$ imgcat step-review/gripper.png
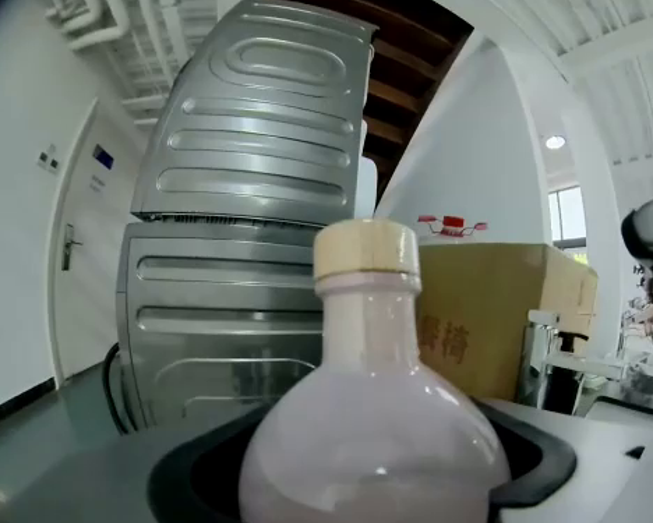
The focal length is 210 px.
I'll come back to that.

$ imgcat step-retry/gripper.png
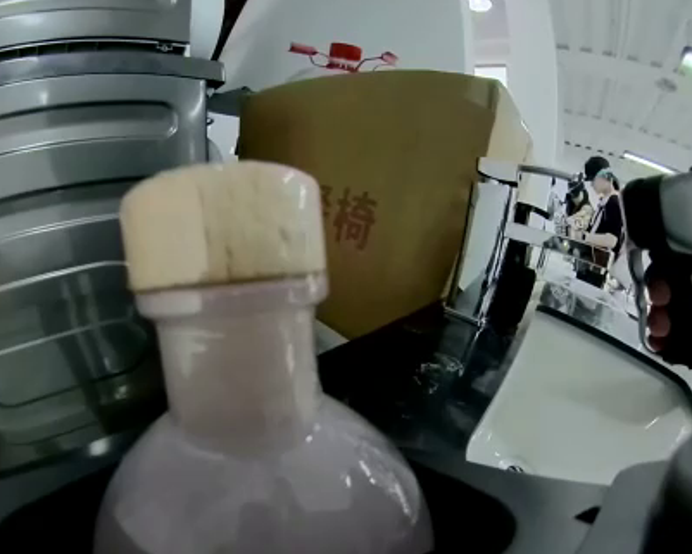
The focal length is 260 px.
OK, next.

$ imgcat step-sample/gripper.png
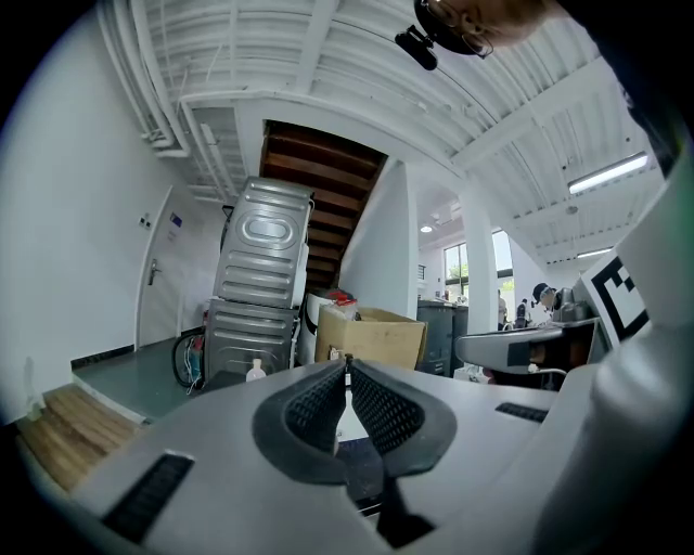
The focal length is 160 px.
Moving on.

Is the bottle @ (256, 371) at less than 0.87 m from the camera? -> Yes.
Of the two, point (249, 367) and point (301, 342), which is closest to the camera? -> Point (249, 367).
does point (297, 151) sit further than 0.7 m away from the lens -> Yes.
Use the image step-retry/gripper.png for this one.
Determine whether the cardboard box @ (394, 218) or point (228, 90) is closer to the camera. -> The cardboard box @ (394, 218).
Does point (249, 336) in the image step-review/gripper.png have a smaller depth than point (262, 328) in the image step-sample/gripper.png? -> Yes.
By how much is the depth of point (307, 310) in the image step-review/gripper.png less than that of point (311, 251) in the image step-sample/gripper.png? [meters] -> 1.950 m.
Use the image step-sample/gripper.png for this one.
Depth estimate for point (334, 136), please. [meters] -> 1.339 m.
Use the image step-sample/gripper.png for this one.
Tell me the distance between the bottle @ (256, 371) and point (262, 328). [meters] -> 0.371 m.
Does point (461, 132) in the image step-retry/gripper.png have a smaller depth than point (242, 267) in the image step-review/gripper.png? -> Yes.
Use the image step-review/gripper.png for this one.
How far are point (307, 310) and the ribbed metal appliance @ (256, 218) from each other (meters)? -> 0.206 m.
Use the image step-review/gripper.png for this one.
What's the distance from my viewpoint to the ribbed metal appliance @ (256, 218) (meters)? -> 0.416 m.
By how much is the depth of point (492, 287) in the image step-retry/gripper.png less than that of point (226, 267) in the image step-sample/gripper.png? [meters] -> 0.528 m.
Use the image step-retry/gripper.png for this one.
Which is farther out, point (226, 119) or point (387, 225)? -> Point (226, 119).
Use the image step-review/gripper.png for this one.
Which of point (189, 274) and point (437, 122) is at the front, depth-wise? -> Point (189, 274).
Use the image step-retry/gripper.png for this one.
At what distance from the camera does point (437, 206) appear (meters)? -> 0.357 m.
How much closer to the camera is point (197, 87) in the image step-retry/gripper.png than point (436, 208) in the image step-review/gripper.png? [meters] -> 1.043 m.
